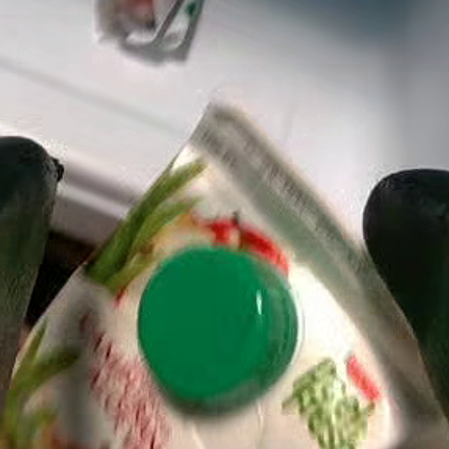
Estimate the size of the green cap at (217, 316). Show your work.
True size ≈ 2.6 cm
Endpoints: (217, 247), (217, 409)
Apparent size = 409 − 247 = 162 px
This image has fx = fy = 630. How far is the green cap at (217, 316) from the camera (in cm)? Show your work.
Distance = focal length × true size / apparent size = 630 × 2.6 / 162 = 10.1 cm
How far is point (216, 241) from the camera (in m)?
0.12
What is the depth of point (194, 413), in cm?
10.5
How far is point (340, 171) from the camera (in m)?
0.21
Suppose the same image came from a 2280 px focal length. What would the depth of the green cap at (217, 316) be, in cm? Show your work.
Distance = focal length × true size / apparent size = 2280 × 2.6 / 162 = 36.6 cm
